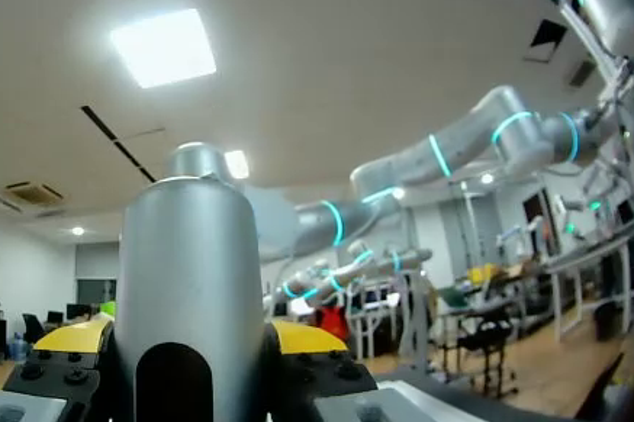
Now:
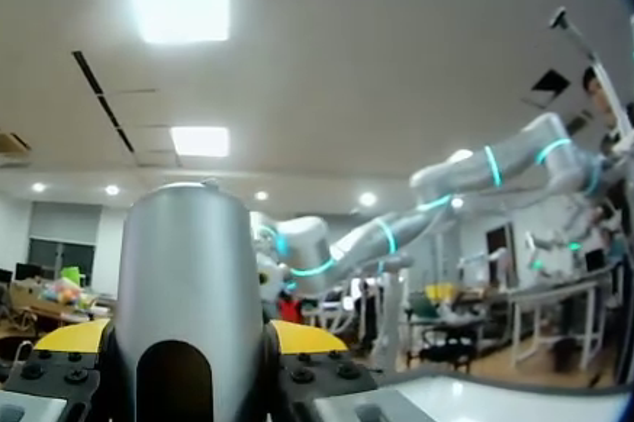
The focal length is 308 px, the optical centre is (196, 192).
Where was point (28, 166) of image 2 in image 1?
[63, 212]
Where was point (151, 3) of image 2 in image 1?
[136, 54]
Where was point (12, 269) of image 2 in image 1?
[62, 310]
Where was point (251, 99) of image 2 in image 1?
[255, 120]
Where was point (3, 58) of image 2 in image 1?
[19, 121]
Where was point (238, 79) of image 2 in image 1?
[237, 104]
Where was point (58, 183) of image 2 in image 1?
[96, 225]
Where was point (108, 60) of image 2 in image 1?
[113, 109]
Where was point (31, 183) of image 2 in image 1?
[70, 228]
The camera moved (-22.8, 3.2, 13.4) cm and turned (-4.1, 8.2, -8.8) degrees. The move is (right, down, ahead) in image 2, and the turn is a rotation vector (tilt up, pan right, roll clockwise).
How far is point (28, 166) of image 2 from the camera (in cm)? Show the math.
Same point in image 1: (63, 212)
Lens distortion: too large to triangulate
Estimated depth ≈ 419.6 cm
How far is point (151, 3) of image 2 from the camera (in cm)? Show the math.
Same point in image 1: (136, 54)
Lens distortion: too large to triangulate
Estimated depth ≈ 162.4 cm
